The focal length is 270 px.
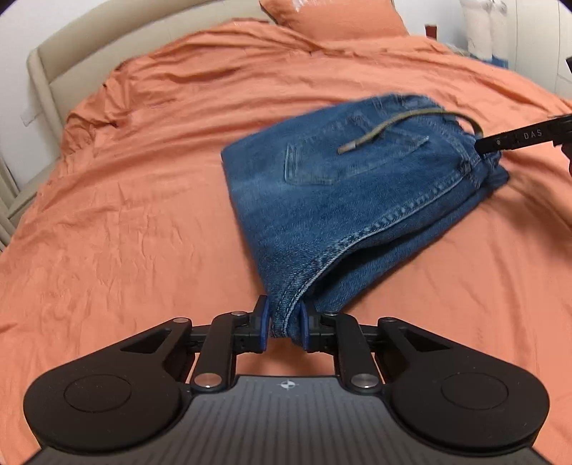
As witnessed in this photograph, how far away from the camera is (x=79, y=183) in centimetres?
38.4

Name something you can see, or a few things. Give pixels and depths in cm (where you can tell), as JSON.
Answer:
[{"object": "orange bed sheet", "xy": [125, 214], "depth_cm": 31.9}, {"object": "tan drawstring cord", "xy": [379, 129]}]

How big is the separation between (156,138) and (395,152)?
1.432ft

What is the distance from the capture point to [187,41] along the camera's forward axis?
681mm

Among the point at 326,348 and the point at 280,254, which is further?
the point at 280,254

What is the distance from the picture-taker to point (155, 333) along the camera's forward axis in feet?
0.272

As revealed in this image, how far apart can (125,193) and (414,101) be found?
44.3 cm

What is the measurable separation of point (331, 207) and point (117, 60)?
120.7 cm

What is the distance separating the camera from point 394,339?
8.0 centimetres

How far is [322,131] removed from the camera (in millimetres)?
308

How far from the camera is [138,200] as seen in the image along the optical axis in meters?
0.333

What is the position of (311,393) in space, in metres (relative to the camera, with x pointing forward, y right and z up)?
(0.056, 0.006, -0.037)

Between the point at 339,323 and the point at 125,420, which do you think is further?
the point at 339,323

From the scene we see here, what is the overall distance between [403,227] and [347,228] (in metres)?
0.046

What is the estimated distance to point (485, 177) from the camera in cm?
22.7

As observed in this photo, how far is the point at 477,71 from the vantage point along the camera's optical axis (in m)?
0.546

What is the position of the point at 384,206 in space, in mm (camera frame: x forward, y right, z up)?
(197, 76, 25)

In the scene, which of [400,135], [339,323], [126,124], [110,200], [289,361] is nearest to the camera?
[339,323]
